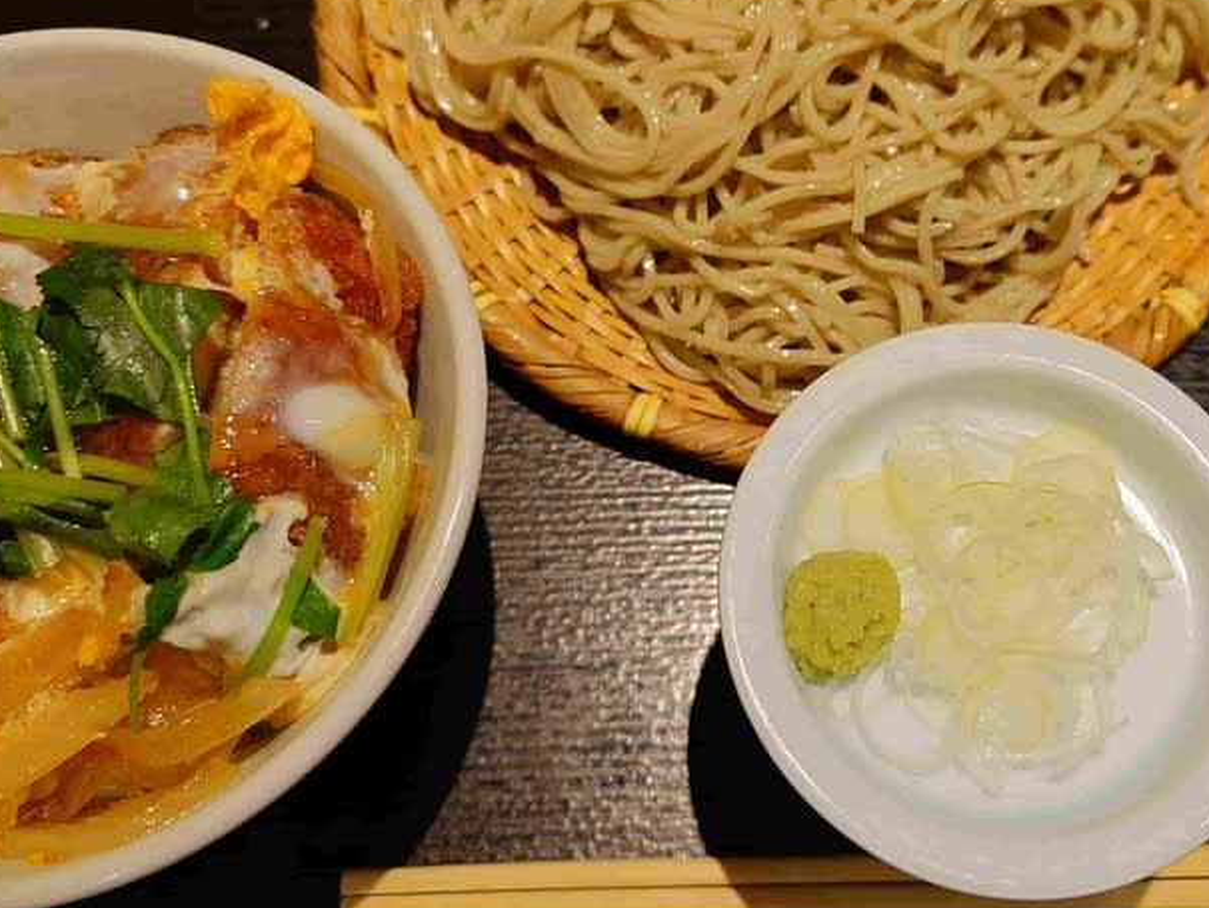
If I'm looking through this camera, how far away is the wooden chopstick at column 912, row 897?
29.1 centimeters
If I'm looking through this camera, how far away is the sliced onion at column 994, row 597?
28.1 centimeters
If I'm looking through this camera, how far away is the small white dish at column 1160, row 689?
28.6 centimeters
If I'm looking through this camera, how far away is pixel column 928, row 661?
28.0 centimeters
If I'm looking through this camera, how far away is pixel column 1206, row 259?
33.8 centimeters
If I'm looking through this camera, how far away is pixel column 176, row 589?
24.6 centimeters
